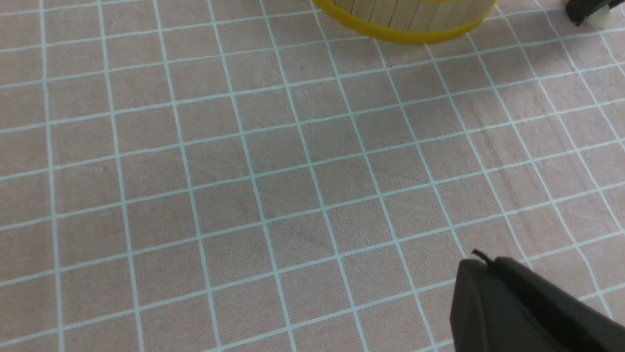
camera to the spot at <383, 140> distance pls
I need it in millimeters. around 382 millimeters
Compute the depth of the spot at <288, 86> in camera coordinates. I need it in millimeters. around 392 millimeters
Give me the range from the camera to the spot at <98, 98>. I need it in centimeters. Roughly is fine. around 36 centimeters
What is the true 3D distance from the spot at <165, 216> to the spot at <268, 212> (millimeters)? around 76 millimeters
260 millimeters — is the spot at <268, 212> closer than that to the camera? no
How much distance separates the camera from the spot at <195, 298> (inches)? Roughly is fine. around 12 inches
